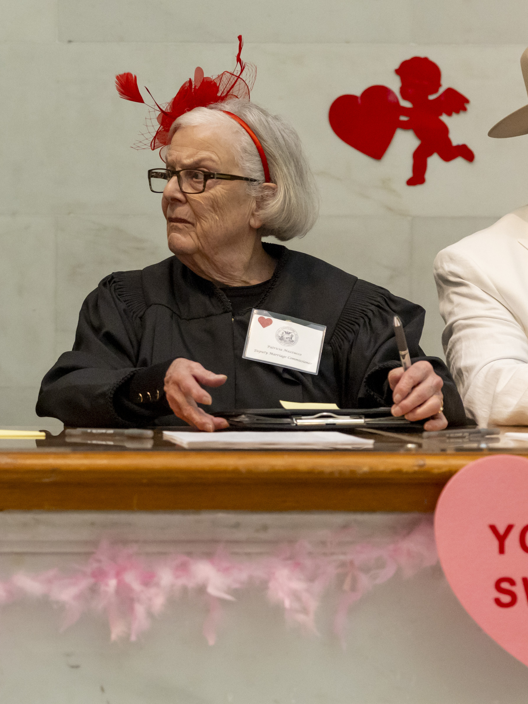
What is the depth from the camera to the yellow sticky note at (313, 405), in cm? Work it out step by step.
Edge pixels: (281, 404), (339, 408)
Physical size across the line of sight ≈ 6.9 cm
Size in pixels = sqrt((339 - 281)^2 + (408 - 404)^2) = 58 px
Focal length ≈ 2900 px
Distance = focal length * physical size / size in pixels = 2900 * 6.9 / 58 = 345.0 cm
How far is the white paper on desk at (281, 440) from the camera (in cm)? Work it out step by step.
Edge pixels: (164, 439), (372, 440)
Physical size across the line of sight ≈ 22.4 cm
Size in pixels = sqrt((372 - 164)^2 + (440 - 439)^2) = 208 px
Distance = focal length * physical size / size in pixels = 2900 * 22.4 / 208 = 312.3 cm
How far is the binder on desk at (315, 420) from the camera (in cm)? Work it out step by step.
Edge pixels: (226, 420), (406, 418)
Physical size across the line of sight ≈ 20.4 cm
Size in pixels = sqrt((406 - 226)^2 + (420 - 418)^2) = 180 px
Distance = focal length * physical size / size in pixels = 2900 * 20.4 / 180 = 328.7 cm
